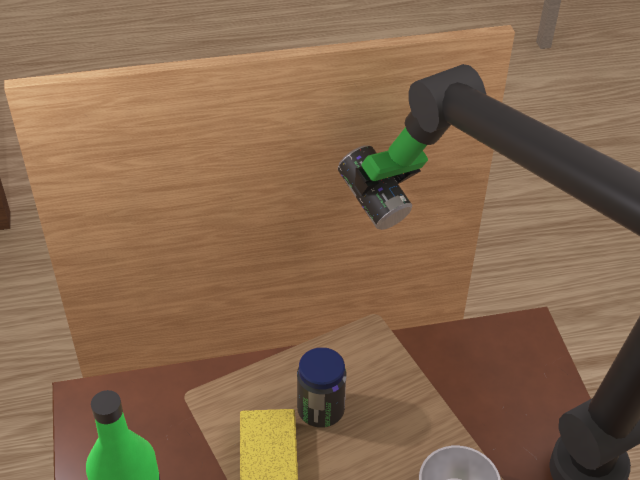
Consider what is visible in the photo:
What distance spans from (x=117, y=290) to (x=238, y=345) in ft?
0.946

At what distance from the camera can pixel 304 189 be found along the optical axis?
164.0cm

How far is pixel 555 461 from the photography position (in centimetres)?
126.5

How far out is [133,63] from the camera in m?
3.017

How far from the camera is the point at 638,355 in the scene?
1054 millimetres

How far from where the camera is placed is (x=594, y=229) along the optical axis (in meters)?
2.539

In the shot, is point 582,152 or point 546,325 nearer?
point 582,152

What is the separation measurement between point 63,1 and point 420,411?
237.0 cm

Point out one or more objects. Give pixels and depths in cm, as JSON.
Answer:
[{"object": "can", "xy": [381, 196], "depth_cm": 150.0}]

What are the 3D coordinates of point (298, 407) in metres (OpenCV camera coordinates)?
(-0.029, 0.226, 1.331)

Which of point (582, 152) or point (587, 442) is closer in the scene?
point (582, 152)

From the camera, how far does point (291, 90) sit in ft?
4.883

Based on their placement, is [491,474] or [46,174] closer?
[491,474]

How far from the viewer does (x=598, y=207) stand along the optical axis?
1.055m

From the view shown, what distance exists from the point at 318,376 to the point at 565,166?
0.413 m

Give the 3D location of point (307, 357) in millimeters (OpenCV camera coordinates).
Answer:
(-16, 154, 1288)

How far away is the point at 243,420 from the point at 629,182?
1.929 ft

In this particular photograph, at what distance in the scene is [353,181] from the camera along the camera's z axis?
5.001ft
